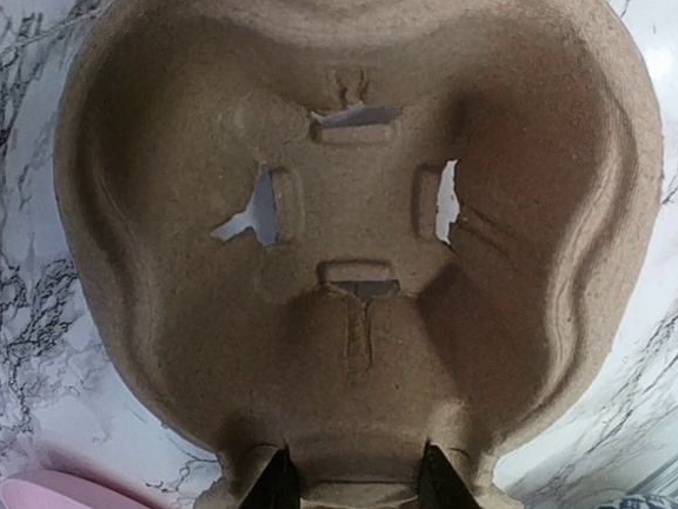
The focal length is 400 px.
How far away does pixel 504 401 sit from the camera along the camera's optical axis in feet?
0.26

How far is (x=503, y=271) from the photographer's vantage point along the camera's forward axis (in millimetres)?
82

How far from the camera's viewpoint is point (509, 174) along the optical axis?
0.08m

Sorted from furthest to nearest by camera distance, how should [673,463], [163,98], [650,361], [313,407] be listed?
1. [673,463]
2. [650,361]
3. [313,407]
4. [163,98]

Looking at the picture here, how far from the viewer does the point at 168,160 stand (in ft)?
0.23

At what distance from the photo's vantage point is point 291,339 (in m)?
0.10

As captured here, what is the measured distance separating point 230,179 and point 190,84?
2.6 cm

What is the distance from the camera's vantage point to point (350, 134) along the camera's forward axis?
9.2 centimetres

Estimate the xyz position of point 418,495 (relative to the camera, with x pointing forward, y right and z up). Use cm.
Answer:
(8.4, 1.9, -5.9)

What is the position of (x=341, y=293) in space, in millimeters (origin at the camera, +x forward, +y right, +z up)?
(108, 1, -11)

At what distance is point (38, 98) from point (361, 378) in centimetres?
13.7

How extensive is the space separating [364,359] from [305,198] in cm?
4.2

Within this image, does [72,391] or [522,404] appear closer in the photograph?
[522,404]

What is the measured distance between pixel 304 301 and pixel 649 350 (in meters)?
0.14

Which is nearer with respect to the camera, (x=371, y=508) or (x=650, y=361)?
(x=371, y=508)

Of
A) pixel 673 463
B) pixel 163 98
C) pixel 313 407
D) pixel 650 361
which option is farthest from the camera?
pixel 673 463

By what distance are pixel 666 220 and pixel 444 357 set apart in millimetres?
93

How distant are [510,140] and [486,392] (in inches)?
2.23

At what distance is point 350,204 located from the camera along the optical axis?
0.10 metres

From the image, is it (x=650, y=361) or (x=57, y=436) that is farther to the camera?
(x=57, y=436)

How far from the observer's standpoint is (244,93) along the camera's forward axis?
0.08m

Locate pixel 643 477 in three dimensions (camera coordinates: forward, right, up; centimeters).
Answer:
(15.7, 17.4, -12.9)

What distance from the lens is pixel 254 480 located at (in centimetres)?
8.5
